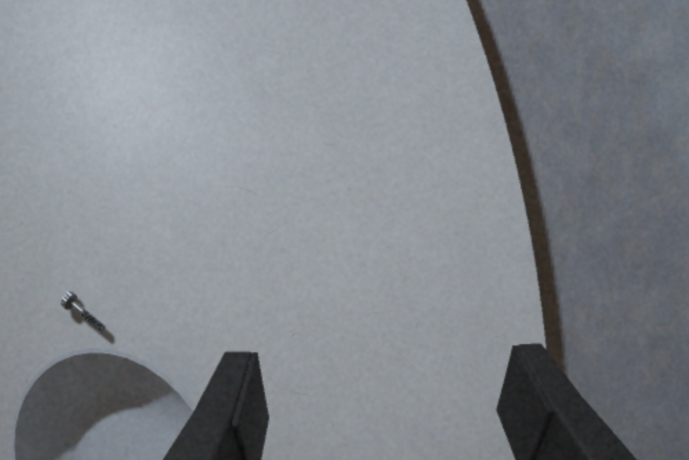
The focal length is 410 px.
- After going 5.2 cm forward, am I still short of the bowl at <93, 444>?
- Yes.
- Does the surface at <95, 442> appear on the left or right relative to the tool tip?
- Left.
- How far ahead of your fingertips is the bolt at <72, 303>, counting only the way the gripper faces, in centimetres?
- ~14.8 cm.
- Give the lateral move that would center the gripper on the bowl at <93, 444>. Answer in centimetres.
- 20.0 cm to the left.
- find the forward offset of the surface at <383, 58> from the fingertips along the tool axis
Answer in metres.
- ~0.308 m.
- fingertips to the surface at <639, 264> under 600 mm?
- Yes.
